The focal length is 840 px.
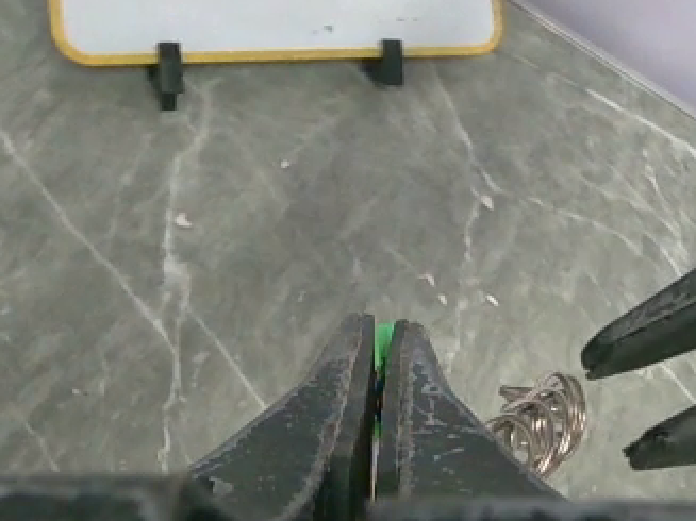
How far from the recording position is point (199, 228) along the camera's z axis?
487 millimetres

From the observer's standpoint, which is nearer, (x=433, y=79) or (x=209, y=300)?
(x=209, y=300)

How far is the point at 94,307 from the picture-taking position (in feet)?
1.47

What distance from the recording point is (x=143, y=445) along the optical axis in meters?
0.41

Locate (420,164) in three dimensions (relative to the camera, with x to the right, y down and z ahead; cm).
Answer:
(4.8, -6.3, 54.9)

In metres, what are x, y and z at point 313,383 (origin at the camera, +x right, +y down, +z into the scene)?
(-0.004, 0.016, 0.110)

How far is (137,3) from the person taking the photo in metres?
0.51

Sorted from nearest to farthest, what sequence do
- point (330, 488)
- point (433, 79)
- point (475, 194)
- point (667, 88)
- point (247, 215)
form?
point (330, 488)
point (247, 215)
point (475, 194)
point (433, 79)
point (667, 88)

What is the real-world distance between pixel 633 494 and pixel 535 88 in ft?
1.01

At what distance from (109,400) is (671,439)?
1.081 feet

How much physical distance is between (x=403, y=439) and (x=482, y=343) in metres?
0.40

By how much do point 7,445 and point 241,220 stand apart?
6.81 inches

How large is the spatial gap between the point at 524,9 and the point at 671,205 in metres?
0.21

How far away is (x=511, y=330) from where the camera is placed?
494 mm

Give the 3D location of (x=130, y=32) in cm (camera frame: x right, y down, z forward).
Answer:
(-12.9, -13.7, 50.8)

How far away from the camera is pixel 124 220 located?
479 mm

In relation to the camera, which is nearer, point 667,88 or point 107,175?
point 107,175

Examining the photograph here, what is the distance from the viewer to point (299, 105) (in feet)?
1.82

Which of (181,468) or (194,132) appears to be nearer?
(181,468)

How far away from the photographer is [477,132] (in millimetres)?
577

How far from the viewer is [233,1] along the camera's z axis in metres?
0.53

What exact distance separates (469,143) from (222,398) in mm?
250

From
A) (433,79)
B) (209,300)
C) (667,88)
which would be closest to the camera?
(209,300)
